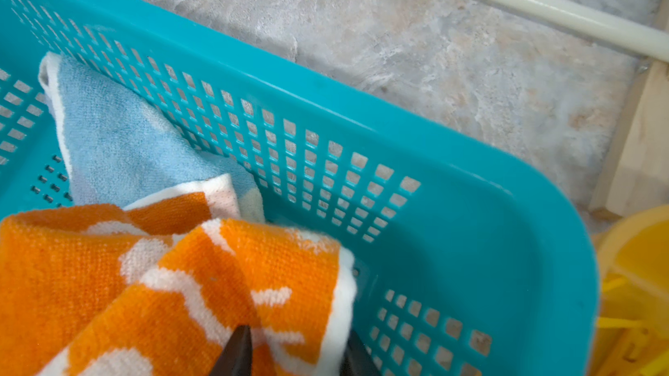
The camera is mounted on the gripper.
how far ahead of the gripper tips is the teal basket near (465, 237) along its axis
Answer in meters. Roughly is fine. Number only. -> 0.03
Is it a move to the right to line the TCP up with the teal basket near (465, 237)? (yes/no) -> Yes
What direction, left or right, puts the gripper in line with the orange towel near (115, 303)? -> left
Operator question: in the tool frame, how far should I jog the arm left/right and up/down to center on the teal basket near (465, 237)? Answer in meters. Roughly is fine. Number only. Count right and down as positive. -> 0.06, -0.02
